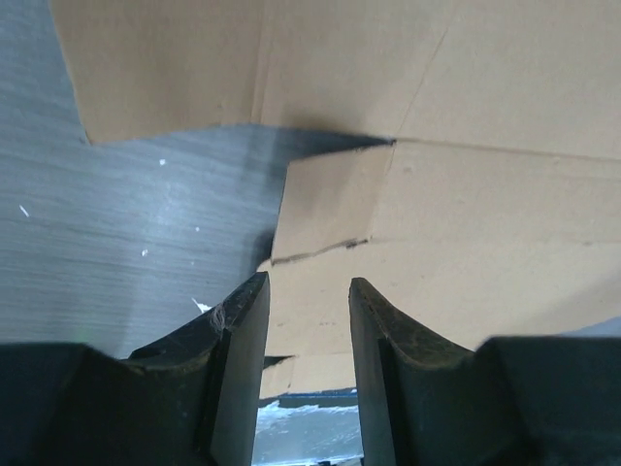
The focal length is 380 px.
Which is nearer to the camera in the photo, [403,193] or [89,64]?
[89,64]

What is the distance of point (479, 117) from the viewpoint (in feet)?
0.55

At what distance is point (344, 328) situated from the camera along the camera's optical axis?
320 mm

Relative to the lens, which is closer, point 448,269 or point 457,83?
point 457,83

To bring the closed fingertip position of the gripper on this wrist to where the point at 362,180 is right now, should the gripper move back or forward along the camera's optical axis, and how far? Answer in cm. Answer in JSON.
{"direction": "forward", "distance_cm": 3.7}

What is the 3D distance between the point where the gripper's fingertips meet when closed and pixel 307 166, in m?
0.05

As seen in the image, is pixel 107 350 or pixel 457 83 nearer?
pixel 457 83

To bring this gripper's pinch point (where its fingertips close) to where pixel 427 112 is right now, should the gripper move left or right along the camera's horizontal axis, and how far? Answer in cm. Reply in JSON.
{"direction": "right", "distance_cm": 5.2}

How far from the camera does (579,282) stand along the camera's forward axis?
1.056 ft

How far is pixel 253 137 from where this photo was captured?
0.518 feet

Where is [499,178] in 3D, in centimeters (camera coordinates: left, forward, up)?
(-10.0, 20.1, 3.0)

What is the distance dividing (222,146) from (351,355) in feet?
0.90

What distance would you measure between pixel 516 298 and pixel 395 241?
0.17 metres

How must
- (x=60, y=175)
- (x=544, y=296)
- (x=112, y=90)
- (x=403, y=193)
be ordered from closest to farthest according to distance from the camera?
(x=112, y=90), (x=60, y=175), (x=403, y=193), (x=544, y=296)

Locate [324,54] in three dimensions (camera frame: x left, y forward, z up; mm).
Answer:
(-5, 135, 64)

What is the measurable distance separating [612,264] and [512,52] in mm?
248

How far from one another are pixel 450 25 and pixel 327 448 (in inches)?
30.52

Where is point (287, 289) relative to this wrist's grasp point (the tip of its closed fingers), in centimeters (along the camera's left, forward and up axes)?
(1.3, 10.6, -2.0)

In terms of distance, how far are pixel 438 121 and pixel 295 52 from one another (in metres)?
0.07

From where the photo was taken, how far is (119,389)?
0.04 metres

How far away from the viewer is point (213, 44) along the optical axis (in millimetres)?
126

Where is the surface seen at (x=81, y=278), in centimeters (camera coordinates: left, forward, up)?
(12.9, 21.2, -2.4)

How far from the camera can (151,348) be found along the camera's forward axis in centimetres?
7.7

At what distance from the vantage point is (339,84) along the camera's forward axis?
0.14 meters

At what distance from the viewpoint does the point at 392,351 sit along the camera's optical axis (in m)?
0.07

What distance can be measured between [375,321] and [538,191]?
6.78 inches

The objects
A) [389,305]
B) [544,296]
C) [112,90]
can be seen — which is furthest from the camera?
[544,296]
